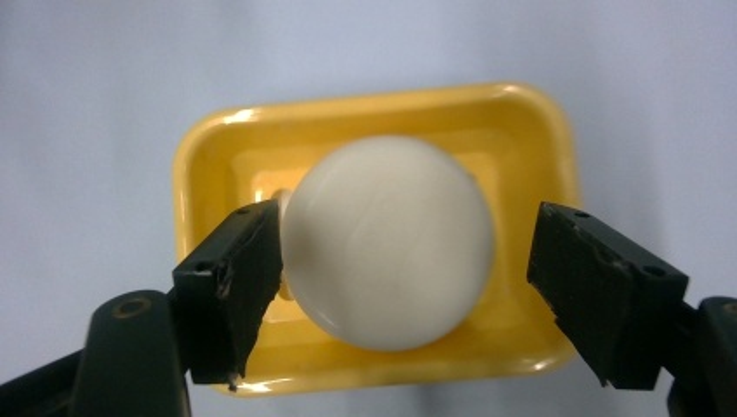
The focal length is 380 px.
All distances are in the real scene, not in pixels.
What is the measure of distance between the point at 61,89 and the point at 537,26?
20.7 centimetres

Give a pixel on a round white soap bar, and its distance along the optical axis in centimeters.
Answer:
[391, 252], 10.9 centimeters

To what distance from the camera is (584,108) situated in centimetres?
15.7

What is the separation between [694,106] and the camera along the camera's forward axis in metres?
0.155

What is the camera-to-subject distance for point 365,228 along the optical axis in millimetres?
110

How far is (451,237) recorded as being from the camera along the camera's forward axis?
4.30 inches

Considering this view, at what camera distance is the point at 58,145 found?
0.531 ft

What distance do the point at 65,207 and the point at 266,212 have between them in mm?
128

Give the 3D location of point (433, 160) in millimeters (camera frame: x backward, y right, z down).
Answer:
(-112, 20, -14)

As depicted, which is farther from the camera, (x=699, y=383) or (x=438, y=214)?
(x=438, y=214)

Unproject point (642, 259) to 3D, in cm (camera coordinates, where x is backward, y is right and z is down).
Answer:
(-6.8, 5.0, 0.9)

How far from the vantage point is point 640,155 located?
0.508 feet

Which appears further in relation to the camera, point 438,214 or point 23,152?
point 23,152

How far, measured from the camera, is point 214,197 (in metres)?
0.137

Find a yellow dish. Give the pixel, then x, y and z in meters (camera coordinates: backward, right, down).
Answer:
(374, 108), at (-0.123, 0.002, -0.033)

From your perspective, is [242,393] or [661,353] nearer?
[661,353]

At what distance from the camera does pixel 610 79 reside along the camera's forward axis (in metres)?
0.157

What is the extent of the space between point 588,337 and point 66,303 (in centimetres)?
19.0

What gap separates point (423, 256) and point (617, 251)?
50mm
